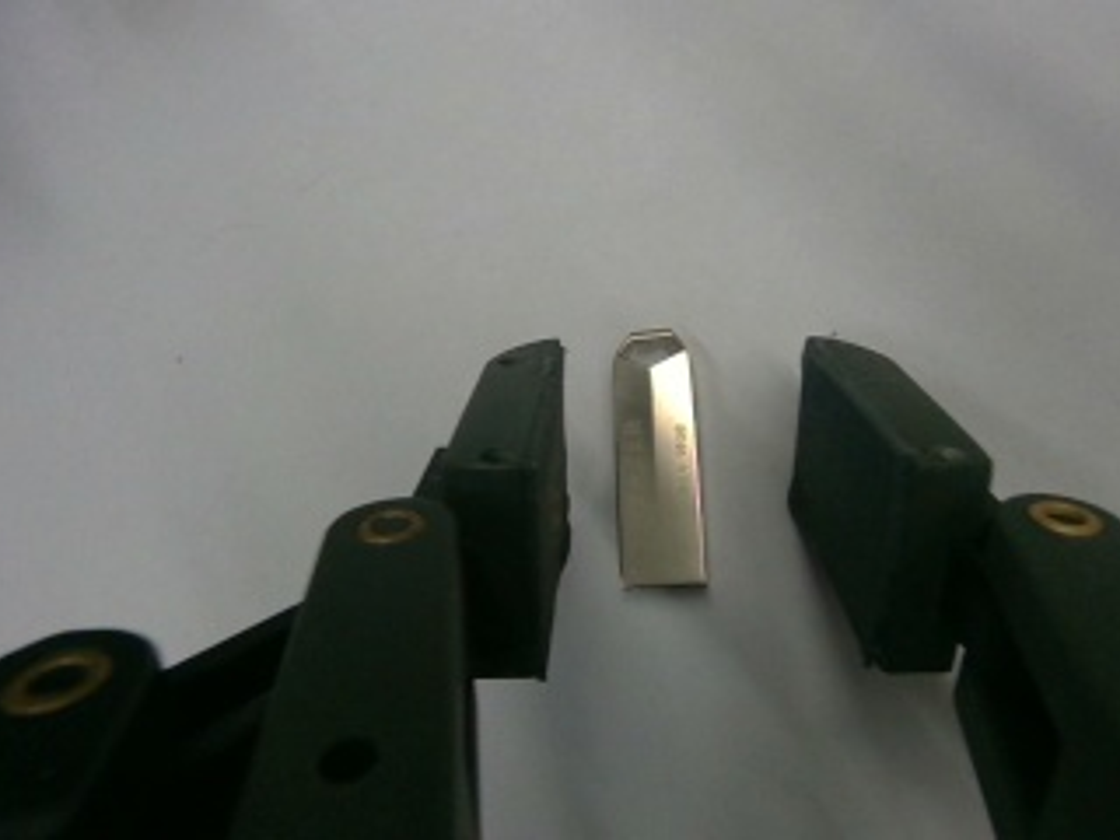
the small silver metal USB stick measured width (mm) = 12
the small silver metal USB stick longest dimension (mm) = 39
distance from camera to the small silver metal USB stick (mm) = 112
